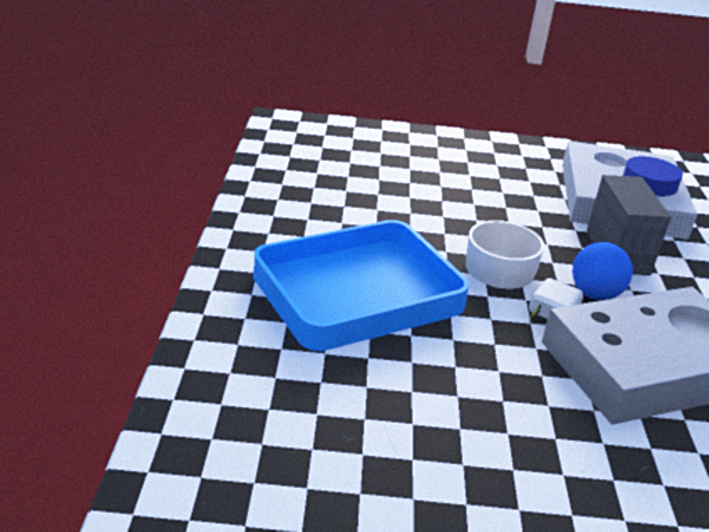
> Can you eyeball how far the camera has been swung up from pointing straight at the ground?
About 57 deg
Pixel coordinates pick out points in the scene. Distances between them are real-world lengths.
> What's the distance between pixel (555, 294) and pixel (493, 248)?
About 0.09 meters
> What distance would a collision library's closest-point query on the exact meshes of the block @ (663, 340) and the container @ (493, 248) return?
About 0.06 meters
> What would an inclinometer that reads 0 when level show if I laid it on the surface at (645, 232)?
About 90 deg
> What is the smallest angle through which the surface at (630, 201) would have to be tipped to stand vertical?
About 89 deg
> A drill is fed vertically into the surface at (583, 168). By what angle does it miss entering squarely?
About 0 deg
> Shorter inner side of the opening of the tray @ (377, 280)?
About 0.10 meters
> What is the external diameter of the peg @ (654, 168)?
About 0.05 meters
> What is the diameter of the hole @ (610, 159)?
About 0.03 meters
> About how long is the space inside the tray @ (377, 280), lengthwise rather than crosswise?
About 0.12 meters
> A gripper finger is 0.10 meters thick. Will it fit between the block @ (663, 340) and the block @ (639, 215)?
No
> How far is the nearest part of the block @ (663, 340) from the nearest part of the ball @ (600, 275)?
About 0.02 meters
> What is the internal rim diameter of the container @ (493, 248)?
About 0.05 meters
